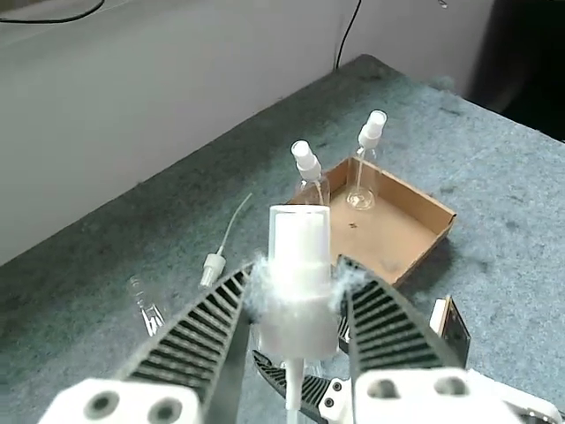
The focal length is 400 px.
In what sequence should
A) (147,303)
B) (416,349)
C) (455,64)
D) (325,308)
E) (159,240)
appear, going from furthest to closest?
(455,64), (159,240), (147,303), (325,308), (416,349)

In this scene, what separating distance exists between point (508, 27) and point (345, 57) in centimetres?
73.7

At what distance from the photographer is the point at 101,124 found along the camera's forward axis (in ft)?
1.620

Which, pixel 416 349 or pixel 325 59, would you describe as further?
pixel 325 59

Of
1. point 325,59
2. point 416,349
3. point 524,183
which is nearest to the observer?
point 416,349

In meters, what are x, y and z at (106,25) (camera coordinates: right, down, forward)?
(-0.192, -0.203, 0.434)

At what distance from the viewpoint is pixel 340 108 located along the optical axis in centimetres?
69.1

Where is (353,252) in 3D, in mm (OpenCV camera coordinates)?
(87, 49, 491)

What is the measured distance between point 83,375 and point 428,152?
536 mm

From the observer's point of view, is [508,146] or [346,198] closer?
[346,198]

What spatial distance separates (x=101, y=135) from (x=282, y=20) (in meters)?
0.320

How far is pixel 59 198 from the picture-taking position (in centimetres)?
50.7

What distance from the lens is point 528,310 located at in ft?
1.423

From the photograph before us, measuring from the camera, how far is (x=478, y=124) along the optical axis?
647 mm

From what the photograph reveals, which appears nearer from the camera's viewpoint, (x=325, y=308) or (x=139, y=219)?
(x=325, y=308)

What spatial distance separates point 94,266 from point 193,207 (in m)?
0.143

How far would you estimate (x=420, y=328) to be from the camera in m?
0.097

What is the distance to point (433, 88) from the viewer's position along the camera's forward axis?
720mm

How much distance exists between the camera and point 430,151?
610mm

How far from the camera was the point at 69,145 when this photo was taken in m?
0.479

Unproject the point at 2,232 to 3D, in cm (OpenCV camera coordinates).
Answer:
(-33.5, 2.4, 47.7)

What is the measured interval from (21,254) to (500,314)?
57.4cm

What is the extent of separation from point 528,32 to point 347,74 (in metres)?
0.757
